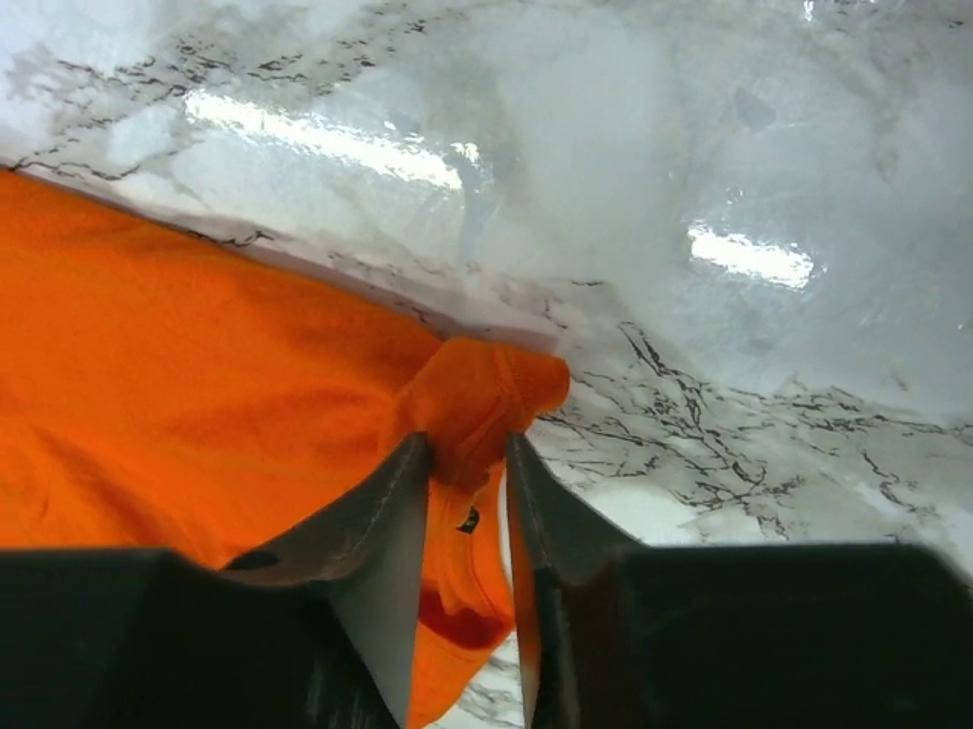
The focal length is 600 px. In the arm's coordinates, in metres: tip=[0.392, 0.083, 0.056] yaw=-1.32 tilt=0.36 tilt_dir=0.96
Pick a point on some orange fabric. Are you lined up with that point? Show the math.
Orange fabric: at (198, 394)
Spot straight below the gripper: (477, 418)
Offset right in the image ~ -0.100 m
Offset up in the image ~ -0.019 m (as if seen from straight overhead; perspective puts the point's pixel above the landing spot)
Image right, in the arm's axes = (cos(yaw), sin(yaw)) = (cos(-1.32), sin(-1.32)) = (0.248, -0.969)
Image up, in the arm's axes = (-sin(yaw), cos(yaw)) = (0.969, 0.248)
Move = offset right * image right + offset up * image up = -0.100 * (0.248, -0.969) + (-0.019) * (0.969, 0.248) = (-0.043, 0.092) m
Goal = tip + move = (0.392, 0.083) + (-0.043, 0.092) = (0.349, 0.175) m
Distance to move = sqrt((-0.043)**2 + 0.092**2) = 0.102 m
Lined up (within 0.02 m)? 0.102 >= 0.02, so no
